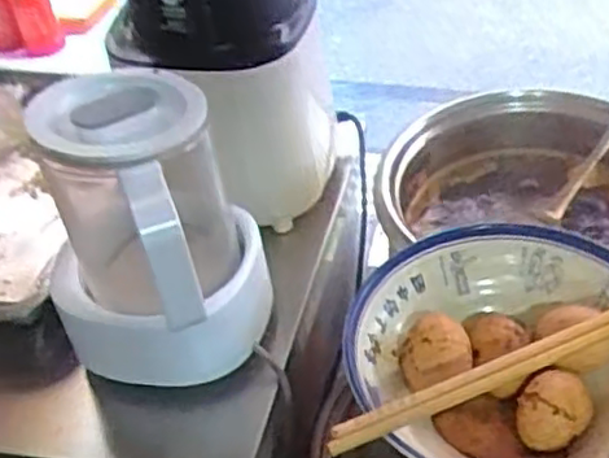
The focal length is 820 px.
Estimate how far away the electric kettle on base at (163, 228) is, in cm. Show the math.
Edges: (147, 69), (147, 385)
Physical size: about 25.7 cm
Size in pixels = 385 - 69 = 316 px
Depth = focal length * physical size / size in pixels = 820 * 25.7 / 316 = 66.7 cm
